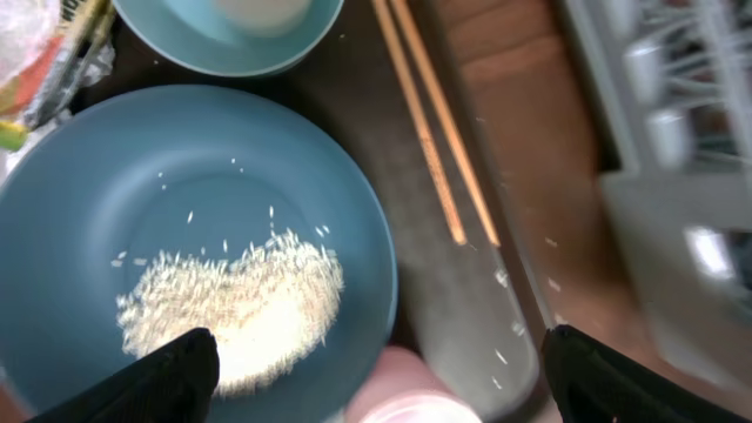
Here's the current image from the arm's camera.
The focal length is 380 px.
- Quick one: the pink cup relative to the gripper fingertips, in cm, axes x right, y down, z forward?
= (1.3, 5.2, 8.4)
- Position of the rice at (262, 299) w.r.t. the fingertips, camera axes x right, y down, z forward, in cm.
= (-7.2, 2.0, 14.4)
